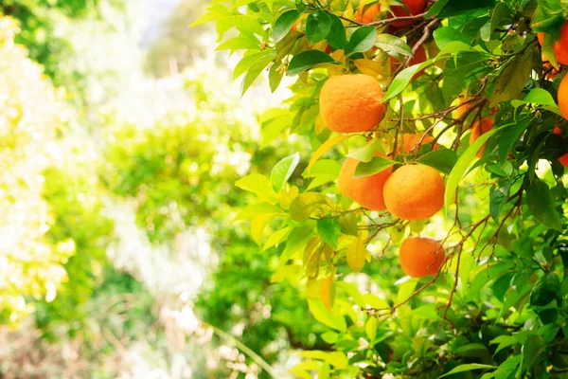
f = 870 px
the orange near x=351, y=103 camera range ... 102.5cm
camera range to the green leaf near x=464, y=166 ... 93.0cm
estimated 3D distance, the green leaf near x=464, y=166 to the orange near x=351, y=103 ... 16.7cm
